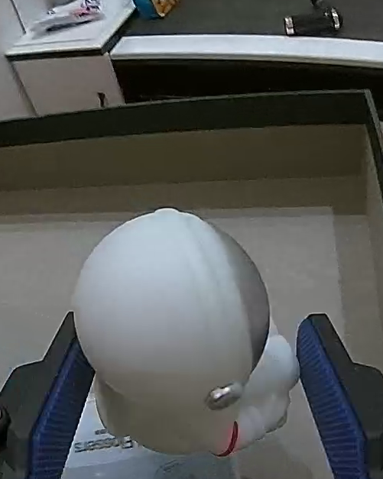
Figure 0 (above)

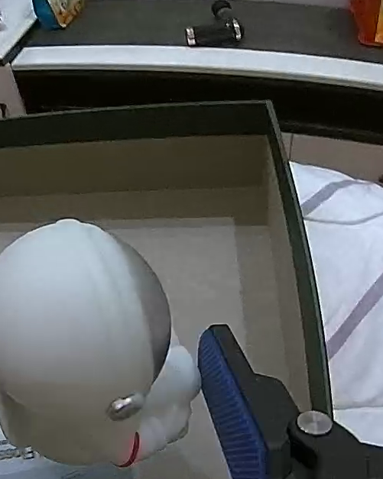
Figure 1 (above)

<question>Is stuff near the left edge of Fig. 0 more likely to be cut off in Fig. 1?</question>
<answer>yes</answer>
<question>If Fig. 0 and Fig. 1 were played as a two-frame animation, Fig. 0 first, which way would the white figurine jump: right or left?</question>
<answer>left</answer>
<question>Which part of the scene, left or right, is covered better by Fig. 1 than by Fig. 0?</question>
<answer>right</answer>
